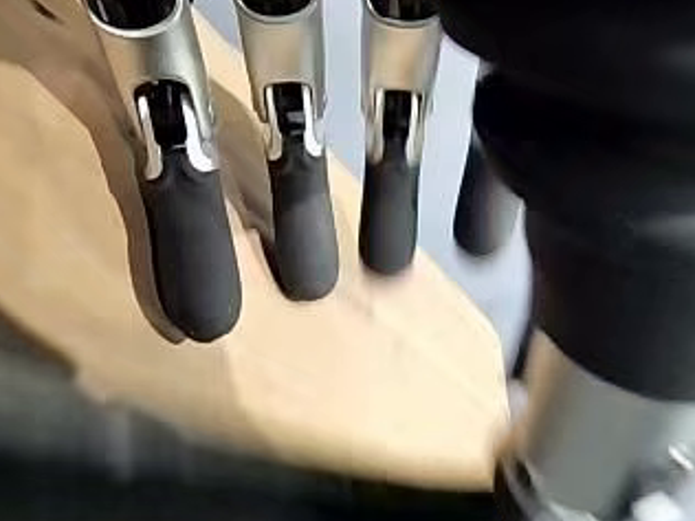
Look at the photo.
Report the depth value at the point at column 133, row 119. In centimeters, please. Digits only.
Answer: 13
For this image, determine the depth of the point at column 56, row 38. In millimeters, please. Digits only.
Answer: 149
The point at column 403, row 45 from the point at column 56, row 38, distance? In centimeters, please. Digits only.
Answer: 7
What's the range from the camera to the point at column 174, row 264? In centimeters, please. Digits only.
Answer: 14
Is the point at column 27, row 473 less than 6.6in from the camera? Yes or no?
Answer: yes
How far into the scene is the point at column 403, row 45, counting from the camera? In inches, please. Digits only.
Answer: 6
